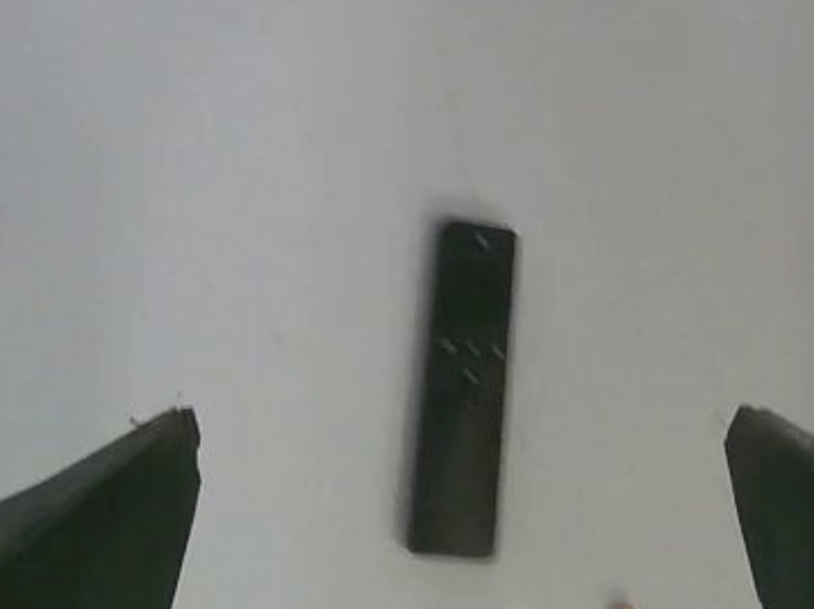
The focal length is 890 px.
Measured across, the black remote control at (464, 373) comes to 4 centimeters.
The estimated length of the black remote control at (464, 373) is 14 centimeters.
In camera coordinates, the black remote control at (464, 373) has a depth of 38 centimeters.
